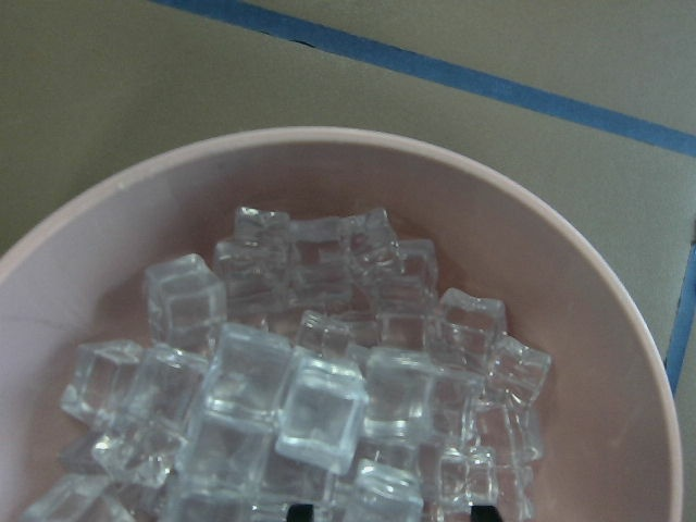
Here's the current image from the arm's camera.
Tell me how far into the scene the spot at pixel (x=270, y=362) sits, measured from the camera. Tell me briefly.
About 0.156 m.

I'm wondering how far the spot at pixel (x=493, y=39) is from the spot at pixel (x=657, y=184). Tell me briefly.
About 0.108 m, straight-line.

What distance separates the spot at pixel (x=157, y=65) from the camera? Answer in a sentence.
The depth is 0.205 m.

